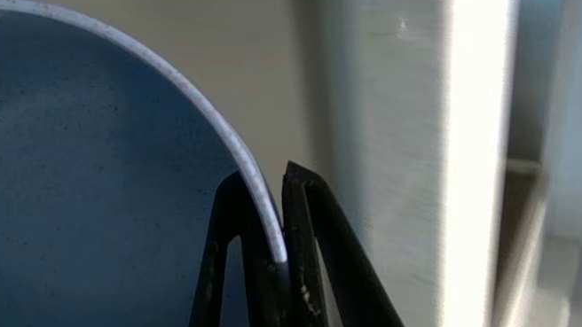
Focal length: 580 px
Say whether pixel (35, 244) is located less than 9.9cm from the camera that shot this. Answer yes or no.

no

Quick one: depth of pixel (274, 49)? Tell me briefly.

Approximately 24.9cm.

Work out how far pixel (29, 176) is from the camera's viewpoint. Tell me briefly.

Approximately 16.2cm.

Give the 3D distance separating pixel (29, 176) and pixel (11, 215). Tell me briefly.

About 1.4cm, straight-line.

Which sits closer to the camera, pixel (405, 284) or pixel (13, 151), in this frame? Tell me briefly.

Pixel (13, 151) is closest.

